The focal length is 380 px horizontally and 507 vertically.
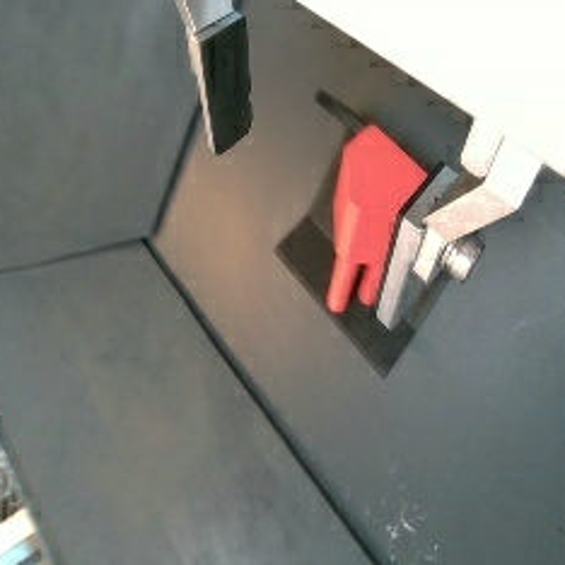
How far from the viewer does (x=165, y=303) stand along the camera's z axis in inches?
16.74

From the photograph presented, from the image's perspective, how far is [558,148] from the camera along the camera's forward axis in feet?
0.199

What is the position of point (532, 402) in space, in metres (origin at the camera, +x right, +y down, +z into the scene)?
(0.179, 0.064, 0.266)

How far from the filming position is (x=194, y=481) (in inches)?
14.06

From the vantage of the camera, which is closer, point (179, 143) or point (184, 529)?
point (184, 529)

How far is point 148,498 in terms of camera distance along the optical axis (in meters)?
0.352

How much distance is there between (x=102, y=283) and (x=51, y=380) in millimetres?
93

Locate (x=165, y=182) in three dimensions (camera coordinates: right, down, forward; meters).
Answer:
(-0.131, -0.084, 0.421)

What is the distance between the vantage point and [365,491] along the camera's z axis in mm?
339

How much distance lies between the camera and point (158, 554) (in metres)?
0.336

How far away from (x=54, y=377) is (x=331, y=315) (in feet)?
0.986

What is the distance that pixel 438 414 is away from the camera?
0.300 metres

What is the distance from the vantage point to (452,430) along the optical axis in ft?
0.969

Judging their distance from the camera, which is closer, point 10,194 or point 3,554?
point 3,554

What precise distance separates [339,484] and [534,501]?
0.155m

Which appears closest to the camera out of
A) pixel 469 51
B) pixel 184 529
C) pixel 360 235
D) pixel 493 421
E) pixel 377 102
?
pixel 469 51

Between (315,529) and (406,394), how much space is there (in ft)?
0.415

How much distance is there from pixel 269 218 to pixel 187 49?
14.9 centimetres

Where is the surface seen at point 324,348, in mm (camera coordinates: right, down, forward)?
(39, 46, 347)

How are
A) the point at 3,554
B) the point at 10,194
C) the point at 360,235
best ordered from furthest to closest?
the point at 10,194 → the point at 3,554 → the point at 360,235

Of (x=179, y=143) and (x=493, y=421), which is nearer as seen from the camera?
(x=493, y=421)

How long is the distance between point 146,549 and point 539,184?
1.265 feet

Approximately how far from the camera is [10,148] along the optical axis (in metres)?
0.392
